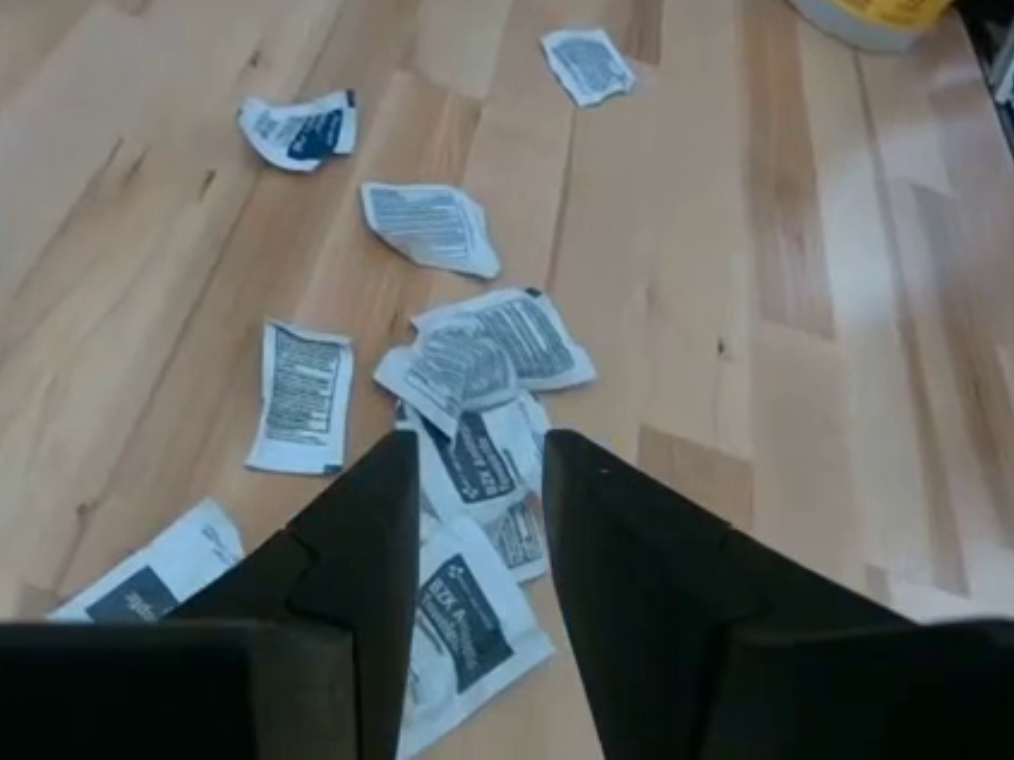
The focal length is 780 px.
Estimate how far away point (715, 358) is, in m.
0.307
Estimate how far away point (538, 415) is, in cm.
26.6
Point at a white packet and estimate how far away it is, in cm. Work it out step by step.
Pixel: (305, 356)
Edge pixels: (265, 395), (348, 407)
Apparent span = sqrt((348 - 265)^2 + (407 - 395)^2) = 84 px
Physical span ≈ 2.7 cm
Distance = focal length * physical span / apparent span = 780 * 2.7 / 84 = 25.1 cm
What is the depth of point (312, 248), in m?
0.286
